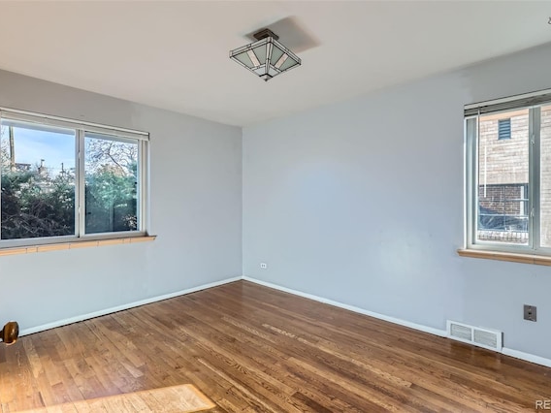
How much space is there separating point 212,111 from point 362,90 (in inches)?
76.7

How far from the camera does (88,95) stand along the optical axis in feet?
10.7

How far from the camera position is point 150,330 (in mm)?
2959

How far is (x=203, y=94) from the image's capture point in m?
3.30

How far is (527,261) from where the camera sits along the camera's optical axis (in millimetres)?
2216

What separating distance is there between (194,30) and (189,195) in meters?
2.40

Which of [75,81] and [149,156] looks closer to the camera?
[75,81]

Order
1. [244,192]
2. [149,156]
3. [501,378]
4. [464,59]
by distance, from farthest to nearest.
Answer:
[244,192] > [149,156] > [464,59] > [501,378]

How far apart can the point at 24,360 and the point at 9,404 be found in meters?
0.63

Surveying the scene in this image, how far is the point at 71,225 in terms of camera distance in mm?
3254

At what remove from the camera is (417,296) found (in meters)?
2.85

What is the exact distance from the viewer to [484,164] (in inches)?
100

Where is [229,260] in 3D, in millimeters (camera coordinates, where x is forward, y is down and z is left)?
(4623, 858, 728)

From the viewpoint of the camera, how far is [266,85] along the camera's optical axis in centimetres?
301

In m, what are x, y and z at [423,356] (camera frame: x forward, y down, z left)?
(2.35, 1.25, -1.23)

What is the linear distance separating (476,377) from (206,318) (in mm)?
2519

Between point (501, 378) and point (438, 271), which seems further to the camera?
point (438, 271)

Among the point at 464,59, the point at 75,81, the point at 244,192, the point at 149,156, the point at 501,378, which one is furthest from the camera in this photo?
the point at 244,192

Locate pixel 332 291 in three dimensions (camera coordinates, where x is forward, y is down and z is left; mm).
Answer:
(3583, 1065, -715)

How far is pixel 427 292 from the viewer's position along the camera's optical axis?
9.16 feet

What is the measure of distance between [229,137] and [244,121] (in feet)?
1.24

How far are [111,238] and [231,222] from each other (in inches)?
66.9

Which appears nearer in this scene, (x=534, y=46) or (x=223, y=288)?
(x=534, y=46)
